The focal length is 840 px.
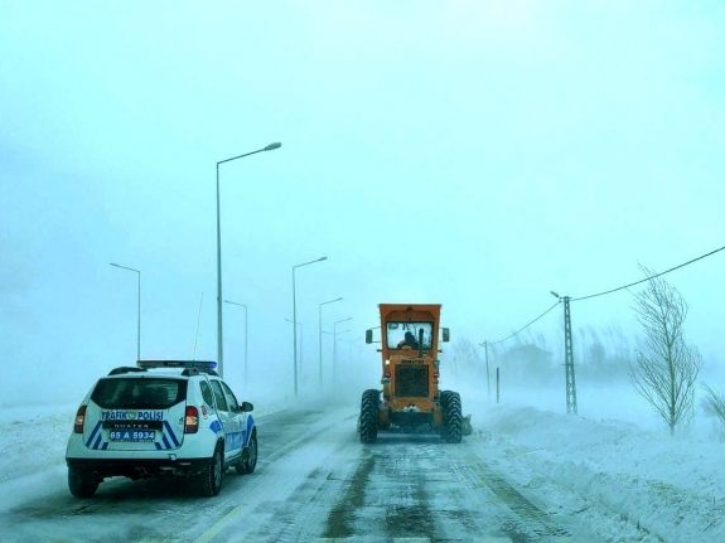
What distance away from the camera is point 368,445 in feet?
70.0

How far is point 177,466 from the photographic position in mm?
11314

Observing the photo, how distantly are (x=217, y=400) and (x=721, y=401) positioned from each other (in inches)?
867

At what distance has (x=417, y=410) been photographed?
22588 millimetres

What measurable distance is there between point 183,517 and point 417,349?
1402 cm

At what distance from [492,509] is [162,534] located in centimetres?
410

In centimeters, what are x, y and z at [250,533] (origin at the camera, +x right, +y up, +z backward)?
(-118, -275, -879)

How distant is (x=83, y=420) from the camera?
451 inches

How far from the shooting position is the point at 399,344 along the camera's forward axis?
78.2 ft

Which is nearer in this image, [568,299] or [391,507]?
[391,507]

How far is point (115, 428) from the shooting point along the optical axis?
37.3ft

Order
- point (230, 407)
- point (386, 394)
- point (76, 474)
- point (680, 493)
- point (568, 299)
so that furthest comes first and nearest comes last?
point (568, 299), point (386, 394), point (230, 407), point (76, 474), point (680, 493)

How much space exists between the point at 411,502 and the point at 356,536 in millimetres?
2676

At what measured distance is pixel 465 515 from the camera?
32.9 ft

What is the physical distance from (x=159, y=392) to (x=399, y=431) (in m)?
12.8

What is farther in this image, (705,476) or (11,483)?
(11,483)

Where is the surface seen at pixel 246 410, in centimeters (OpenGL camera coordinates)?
(-201, -240, -1453)

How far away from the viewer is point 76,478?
37.5 feet

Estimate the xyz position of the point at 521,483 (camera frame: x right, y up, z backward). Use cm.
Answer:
(249, -332, -1312)

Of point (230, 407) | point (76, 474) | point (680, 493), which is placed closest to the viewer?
point (680, 493)

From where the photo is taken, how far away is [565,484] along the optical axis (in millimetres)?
12613

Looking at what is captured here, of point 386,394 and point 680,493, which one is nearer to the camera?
point 680,493

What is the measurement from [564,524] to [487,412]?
2784 centimetres
